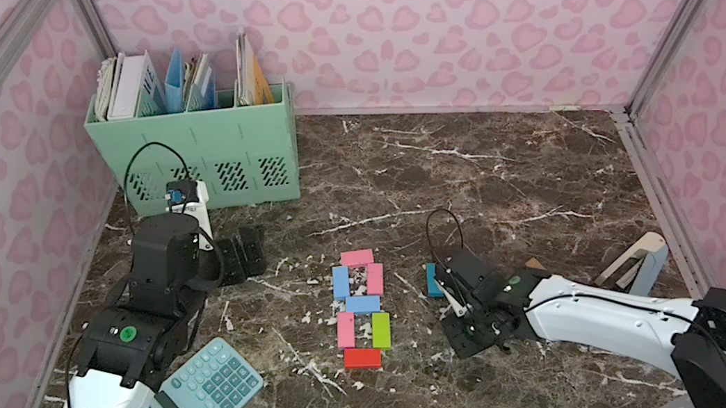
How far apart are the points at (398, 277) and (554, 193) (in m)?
0.39
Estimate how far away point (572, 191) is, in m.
1.09
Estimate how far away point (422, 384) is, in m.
0.85
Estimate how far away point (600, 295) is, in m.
0.56
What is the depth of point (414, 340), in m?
0.89
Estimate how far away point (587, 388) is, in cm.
83.9
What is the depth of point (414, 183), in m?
1.10
